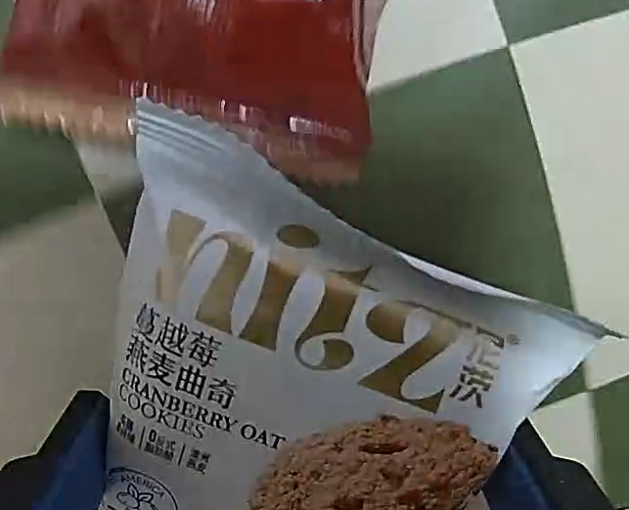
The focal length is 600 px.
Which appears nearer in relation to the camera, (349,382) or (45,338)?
(349,382)

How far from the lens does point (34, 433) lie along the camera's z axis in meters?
0.119

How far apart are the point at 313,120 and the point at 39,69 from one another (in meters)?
0.045

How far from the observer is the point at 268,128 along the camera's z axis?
0.092 meters

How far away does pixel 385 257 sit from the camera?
76 millimetres

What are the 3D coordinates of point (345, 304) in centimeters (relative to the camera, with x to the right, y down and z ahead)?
(0.4, 0.6, 7.8)

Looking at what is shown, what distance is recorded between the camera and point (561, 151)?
0.311 feet

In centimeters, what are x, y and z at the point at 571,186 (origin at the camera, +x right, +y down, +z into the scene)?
(4.4, -1.2, 9.7)

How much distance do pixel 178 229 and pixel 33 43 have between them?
0.043 meters

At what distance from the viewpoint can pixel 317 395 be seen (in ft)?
0.272

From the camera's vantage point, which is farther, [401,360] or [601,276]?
[601,276]

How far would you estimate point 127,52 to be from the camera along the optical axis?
0.285ft

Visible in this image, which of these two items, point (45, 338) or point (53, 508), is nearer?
point (53, 508)

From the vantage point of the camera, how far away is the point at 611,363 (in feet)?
0.359

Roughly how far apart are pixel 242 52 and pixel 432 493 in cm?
7.4

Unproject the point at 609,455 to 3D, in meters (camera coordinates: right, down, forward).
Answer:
(0.066, 0.045, 0.118)

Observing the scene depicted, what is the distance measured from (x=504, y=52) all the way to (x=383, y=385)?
55 mm

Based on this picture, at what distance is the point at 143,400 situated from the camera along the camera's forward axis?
8.7 cm

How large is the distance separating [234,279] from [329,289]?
12 millimetres

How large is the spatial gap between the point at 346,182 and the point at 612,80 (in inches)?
1.91

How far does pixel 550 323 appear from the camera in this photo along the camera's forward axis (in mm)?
76
